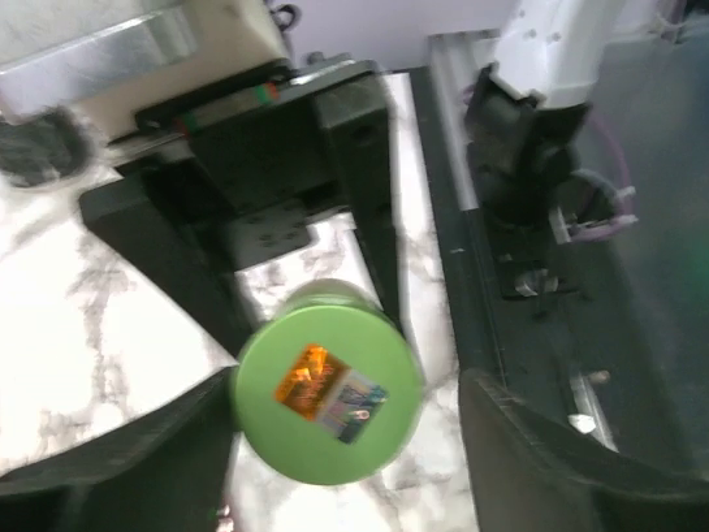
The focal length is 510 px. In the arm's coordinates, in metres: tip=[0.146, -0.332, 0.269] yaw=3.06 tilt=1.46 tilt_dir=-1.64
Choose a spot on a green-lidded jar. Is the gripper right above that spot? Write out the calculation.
Green-lidded jar: pixel (327, 384)
Where the gripper would land: (351, 382)
Gap right in the image ≈ -0.004 m
Gap up in the image ≈ -0.007 m
Image right, in the arm's axes = (cos(yaw), sin(yaw)) = (cos(3.06), sin(3.06)) = (-0.997, 0.082)
Image up, in the arm's axes = (-sin(yaw), cos(yaw)) = (-0.082, -0.997)
Move = gap right · image right + gap up · image up = -0.004 · (-0.997, 0.082) + (-0.007) · (-0.082, -0.997) = (0.005, 0.007) m
Goal = tip + move = (0.146, -0.332) + (0.005, 0.007) = (0.151, -0.325) m
Distance to move = √(0.005² + 0.007²) = 0.009 m
Lined up (within 0.02 m)? 0.009 < 0.02, so yes
